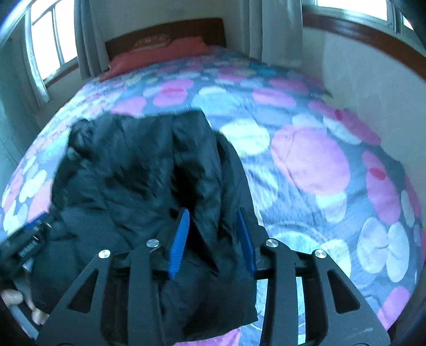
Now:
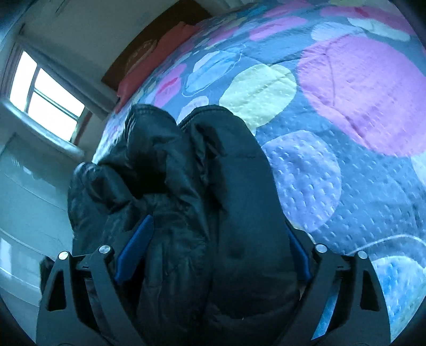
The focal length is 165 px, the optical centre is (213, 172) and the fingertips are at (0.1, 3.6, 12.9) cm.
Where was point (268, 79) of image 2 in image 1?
[254, 133]
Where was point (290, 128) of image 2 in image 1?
[258, 164]
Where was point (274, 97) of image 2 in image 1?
[254, 145]
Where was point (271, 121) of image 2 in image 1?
[248, 156]
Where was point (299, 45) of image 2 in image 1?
[281, 121]
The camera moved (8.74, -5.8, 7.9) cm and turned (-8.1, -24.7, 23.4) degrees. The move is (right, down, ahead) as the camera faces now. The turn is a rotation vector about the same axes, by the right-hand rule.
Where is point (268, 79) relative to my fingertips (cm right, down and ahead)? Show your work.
Match in image 1: (254, 133)
Lens distortion: too large to triangulate
Depth ≈ 15.7 cm
Right of the camera ≈ 6.2 cm
Down from the camera ≈ -10.5 cm
From the fingertips = (right, down, depth) − fingertips = (6.2, -10.5, 15.7) − (0.1, 3.6, 12.9) = (6.1, -14.1, 2.8) cm
Would the fingertips close on that exact spot? no
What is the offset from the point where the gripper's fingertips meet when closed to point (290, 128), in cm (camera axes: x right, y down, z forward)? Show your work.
Match in image 1: (258, 164)
Lens distortion: too large to triangulate
Depth ≈ 12.0 cm
Right of the camera ≈ 6.2 cm
Down from the camera ≈ -3.6 cm
From the fingertips = (right, down, depth) − fingertips = (6.2, -3.6, 12.0) − (0.1, 3.6, 12.9) = (6.1, -7.2, -0.9) cm
Would the fingertips close on that exact spot? no
